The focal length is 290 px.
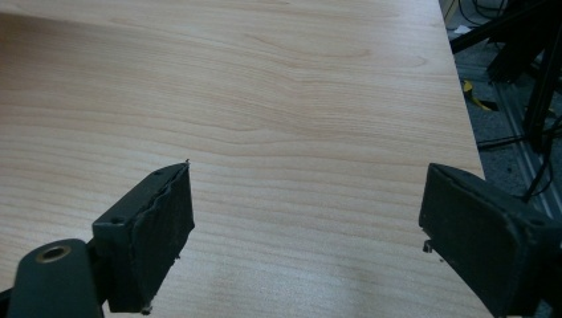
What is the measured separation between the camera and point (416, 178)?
0.157 meters

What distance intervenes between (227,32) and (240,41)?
1.6 cm

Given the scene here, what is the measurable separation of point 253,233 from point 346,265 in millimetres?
45

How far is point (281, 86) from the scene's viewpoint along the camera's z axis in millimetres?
194

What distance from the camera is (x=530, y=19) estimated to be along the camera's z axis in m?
0.890

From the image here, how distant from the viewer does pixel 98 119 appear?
0.173 m

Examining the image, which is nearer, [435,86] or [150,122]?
[150,122]

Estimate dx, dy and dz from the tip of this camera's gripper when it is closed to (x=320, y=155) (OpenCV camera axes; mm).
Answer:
(14, -8, 51)

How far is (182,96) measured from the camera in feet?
0.612

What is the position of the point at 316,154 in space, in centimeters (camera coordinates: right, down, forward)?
(2.0, -0.2, 16.4)

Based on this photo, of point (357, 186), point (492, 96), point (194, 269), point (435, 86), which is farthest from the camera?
point (492, 96)

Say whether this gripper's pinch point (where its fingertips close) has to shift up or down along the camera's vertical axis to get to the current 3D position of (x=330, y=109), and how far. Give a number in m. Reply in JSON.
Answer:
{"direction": "up", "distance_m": 0.038}

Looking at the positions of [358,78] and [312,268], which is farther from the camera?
[358,78]

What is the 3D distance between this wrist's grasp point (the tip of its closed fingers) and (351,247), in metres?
0.048

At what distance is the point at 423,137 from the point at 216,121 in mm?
125

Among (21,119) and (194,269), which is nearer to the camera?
(194,269)

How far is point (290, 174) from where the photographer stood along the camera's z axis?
0.156m

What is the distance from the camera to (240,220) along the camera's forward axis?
0.460 feet

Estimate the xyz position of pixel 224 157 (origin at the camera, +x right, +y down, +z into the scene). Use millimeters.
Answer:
(-31, -1, 161)

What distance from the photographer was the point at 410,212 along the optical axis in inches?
5.73

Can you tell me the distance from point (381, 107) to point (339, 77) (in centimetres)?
3.7

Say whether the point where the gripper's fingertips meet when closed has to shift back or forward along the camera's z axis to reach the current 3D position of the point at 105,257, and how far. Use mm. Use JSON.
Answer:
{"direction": "back", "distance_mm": 48}

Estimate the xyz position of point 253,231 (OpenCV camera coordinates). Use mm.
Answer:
(-13, 35, 137)

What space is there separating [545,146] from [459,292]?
1107mm

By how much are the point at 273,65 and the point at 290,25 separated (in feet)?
0.173

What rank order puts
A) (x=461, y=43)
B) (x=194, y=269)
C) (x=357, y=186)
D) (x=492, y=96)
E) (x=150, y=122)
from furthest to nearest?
(x=492, y=96) > (x=461, y=43) > (x=150, y=122) > (x=357, y=186) > (x=194, y=269)

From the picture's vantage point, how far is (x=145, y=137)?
16.7 cm
